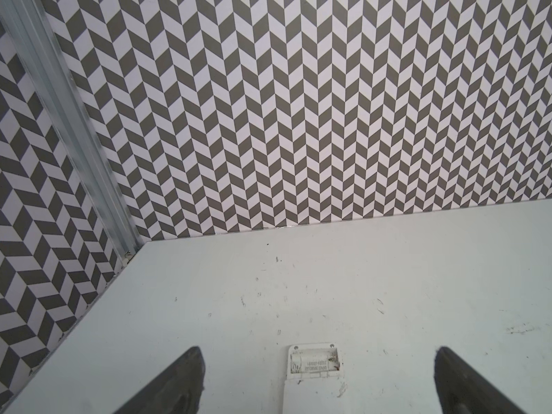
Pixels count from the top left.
Prompt: As seen in the photo, which lies farther from the camera: the surface at (549, 353) or the surface at (464, 144)? Use a full sentence.
Response: Comparing the surface at (549, 353) with the surface at (464, 144), the object at greater depth is the surface at (464, 144).

Prompt: I'd like to know the distance between the surface at (353, 93) and the surface at (258, 231). In m, please. Use a full sentence.
Response: The surface at (353, 93) and the surface at (258, 231) sit about 0.302 m from each other.

Prompt: ok so the surface at (535, 337) and the surface at (105, 159), which one is further away from the camera in this shot
Use a full sentence.
Response: Seen from the camera, of the surface at (535, 337) and the surface at (105, 159) the further one is the surface at (105, 159).

Prompt: How far is the surface at (464, 144) located from the surface at (549, 353), in m? Use a full sentence.
Response: Going straight from the surface at (464, 144) to the surface at (549, 353) covers 0.403 m.

Prompt: distance from camera to the surface at (258, 231), in m? Use a full sentence.
Response: The distance between the lens and the surface at (258, 231) is 0.468 m.

Prompt: Roughly how far is the surface at (105, 159) from the surface at (535, 337) in the actual scene, in m? Use a full sentence.
Response: The real-world distance between the surface at (105, 159) and the surface at (535, 337) is approximately 0.655 m.

